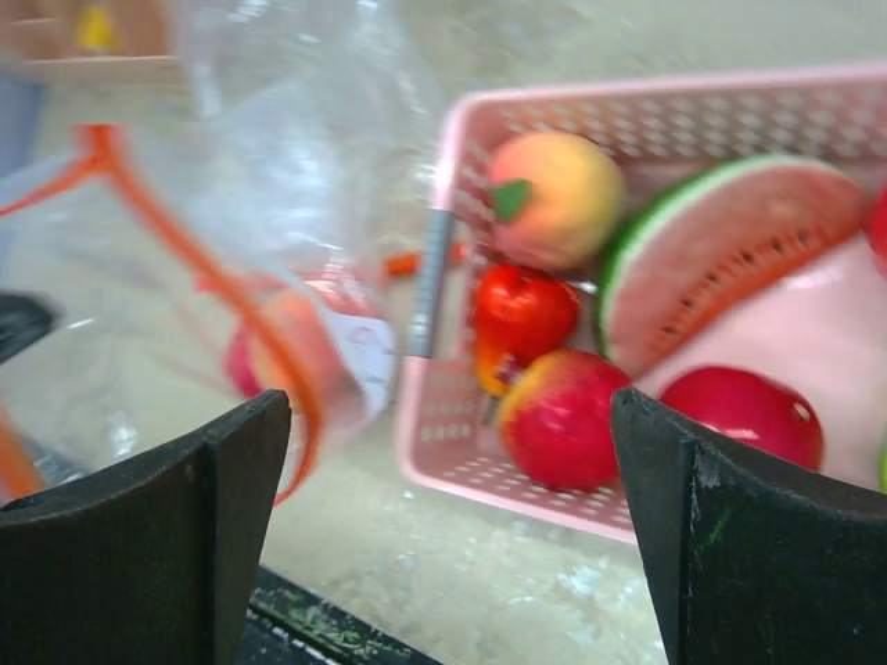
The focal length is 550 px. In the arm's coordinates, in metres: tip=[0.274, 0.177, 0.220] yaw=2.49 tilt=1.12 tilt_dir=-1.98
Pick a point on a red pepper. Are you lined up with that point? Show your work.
Red pepper: pixel (524, 312)
Going straight down, the gripper lands at: (564, 412)
Offset right in the picture ≈ -0.023 m
Offset up in the picture ≈ 0.053 m
Picture right, in the arm's axes = (cos(yaw), sin(yaw)) = (cos(2.49), sin(2.49)) = (-0.795, 0.606)
Picture up, in the arm's axes = (-sin(yaw), cos(yaw)) = (-0.606, -0.795)
Move = offset right * picture right + offset up * picture up = -0.023 * (-0.795, 0.606) + 0.053 * (-0.606, -0.795) = (-0.014, -0.056) m
New position = tip + move = (0.274, 0.177) + (-0.014, -0.056) = (0.260, 0.121) m
Distance to move = sqrt((-0.014)^2 + (-0.056)^2) = 0.058 m
Lined up (within 0.02 m)? 0.058 >= 0.02, so no
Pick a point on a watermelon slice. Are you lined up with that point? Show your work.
Watermelon slice: pixel (735, 256)
Going straight down, the gripper lands at: (564, 412)
Offset right in the picture ≈ 0.079 m
Offset up in the picture ≈ 0.076 m
Picture right, in the arm's axes = (cos(yaw), sin(yaw)) = (cos(2.49), sin(2.49)) = (-0.795, 0.606)
Picture up, in the arm's axes = (-sin(yaw), cos(yaw)) = (-0.606, -0.795)
Move = offset right * picture right + offset up * picture up = 0.079 * (-0.795, 0.606) + 0.076 * (-0.606, -0.795) = (-0.109, -0.013) m
New position = tip + move = (0.274, 0.177) + (-0.109, -0.013) = (0.165, 0.164) m
Distance to move = sqrt((-0.109)^2 + (-0.013)^2) = 0.110 m
Lined up (within 0.02 m)? 0.110 >= 0.02, so no
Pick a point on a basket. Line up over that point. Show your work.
Basket: pixel (430, 416)
Going straight down, the gripper lands at: (564, 412)
Offset right in the picture ≈ -0.078 m
Offset up in the picture ≈ 0.000 m
Picture right, in the arm's axes = (cos(yaw), sin(yaw)) = (cos(2.49), sin(2.49)) = (-0.795, 0.606)
Picture up, in the arm's axes = (-sin(yaw), cos(yaw)) = (-0.606, -0.795)
Move = offset right * picture right + offset up * picture up = -0.078 * (-0.795, 0.606) + 0.000 * (-0.606, -0.795) = (0.062, -0.047) m
New position = tip + move = (0.274, 0.177) + (0.062, -0.047) = (0.336, 0.130) m
Distance to move = sqrt(0.062^2 + (-0.047)^2) = 0.078 m
Lined up to begin with (within 0.02 m)? 0.078 >= 0.02, so no
